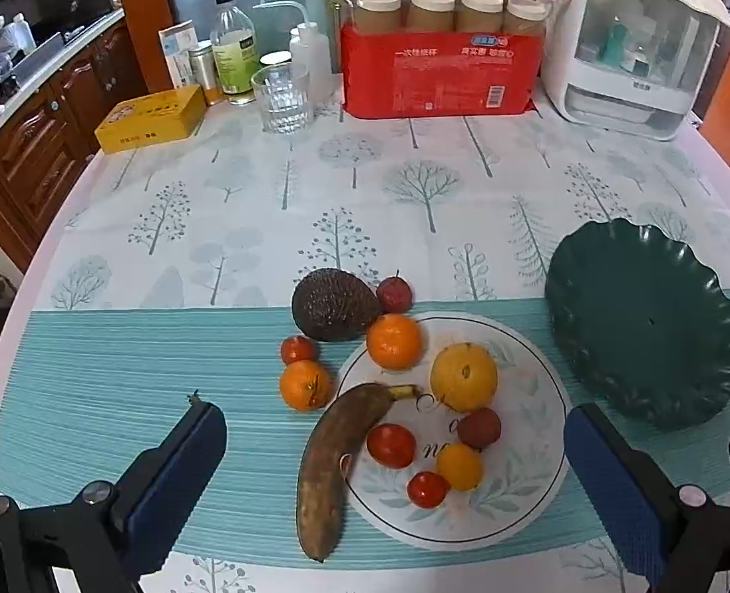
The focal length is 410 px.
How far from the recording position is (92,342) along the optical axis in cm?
36.7

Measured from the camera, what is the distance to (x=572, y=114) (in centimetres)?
54.4

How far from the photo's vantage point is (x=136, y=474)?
0.075 metres

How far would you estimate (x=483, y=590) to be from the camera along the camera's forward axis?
233 millimetres

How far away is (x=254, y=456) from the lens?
0.992ft

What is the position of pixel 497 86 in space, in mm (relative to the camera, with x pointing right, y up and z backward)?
(187, 302, -511)

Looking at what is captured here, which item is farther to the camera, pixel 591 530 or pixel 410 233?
pixel 410 233

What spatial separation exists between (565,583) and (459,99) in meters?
0.588

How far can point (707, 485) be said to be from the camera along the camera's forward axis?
244mm

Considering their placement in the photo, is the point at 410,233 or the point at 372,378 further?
the point at 410,233

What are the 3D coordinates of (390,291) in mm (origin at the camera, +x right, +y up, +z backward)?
(23, 4, -356)

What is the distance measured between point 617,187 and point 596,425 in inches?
19.66

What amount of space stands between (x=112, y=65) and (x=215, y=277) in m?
1.847

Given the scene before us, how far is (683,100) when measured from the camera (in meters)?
0.447

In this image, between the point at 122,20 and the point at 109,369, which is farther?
the point at 122,20

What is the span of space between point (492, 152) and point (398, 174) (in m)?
0.137

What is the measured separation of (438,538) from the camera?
259 millimetres

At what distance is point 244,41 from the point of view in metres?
0.534

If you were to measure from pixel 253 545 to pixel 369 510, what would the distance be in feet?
0.308

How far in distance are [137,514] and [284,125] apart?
22.41 inches

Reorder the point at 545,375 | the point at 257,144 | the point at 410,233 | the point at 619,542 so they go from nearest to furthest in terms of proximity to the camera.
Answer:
the point at 619,542 < the point at 545,375 < the point at 410,233 < the point at 257,144

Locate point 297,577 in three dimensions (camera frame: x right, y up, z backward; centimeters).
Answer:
(-5.2, -20.6, -24.7)

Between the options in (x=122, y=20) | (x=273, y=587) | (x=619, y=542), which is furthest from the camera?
(x=122, y=20)
